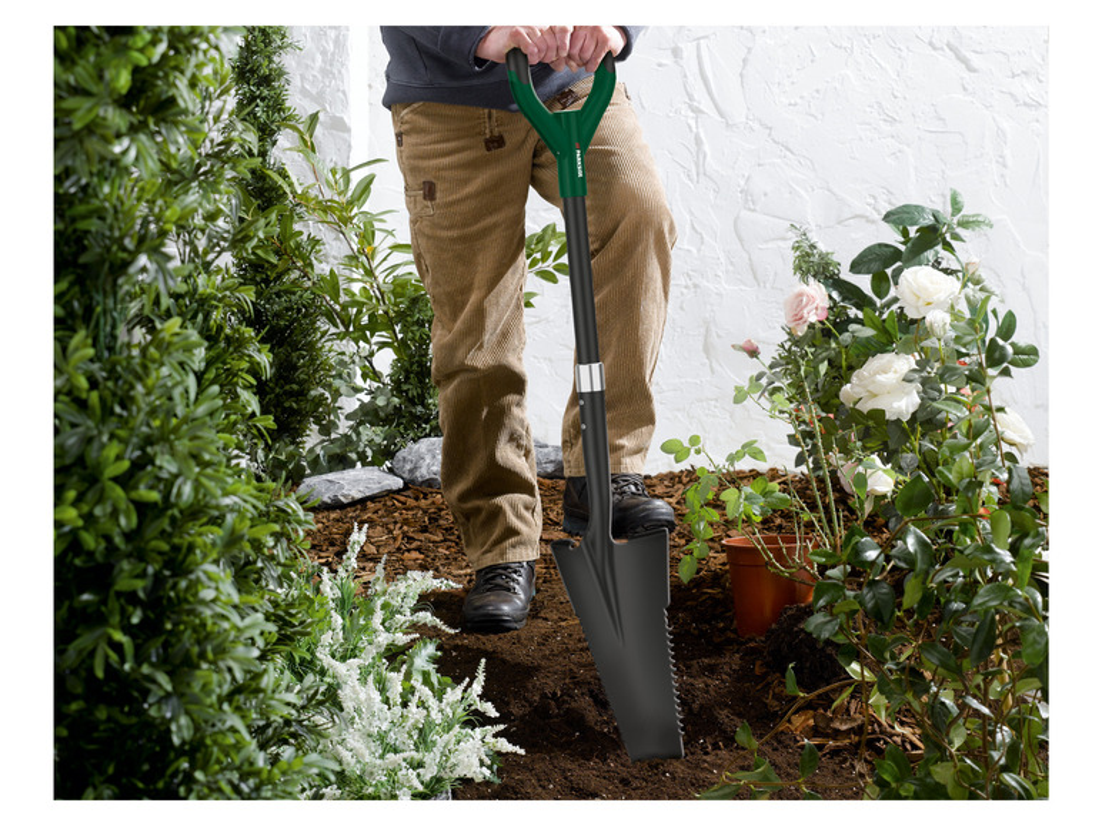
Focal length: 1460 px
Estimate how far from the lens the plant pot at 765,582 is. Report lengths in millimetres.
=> about 2212mm
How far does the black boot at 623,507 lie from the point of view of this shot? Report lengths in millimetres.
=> about 2288mm
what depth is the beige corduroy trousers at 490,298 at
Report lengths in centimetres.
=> about 228.5cm
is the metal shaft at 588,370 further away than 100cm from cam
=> yes
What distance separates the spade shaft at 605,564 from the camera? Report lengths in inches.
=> about 79.1in
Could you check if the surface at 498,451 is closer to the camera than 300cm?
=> yes
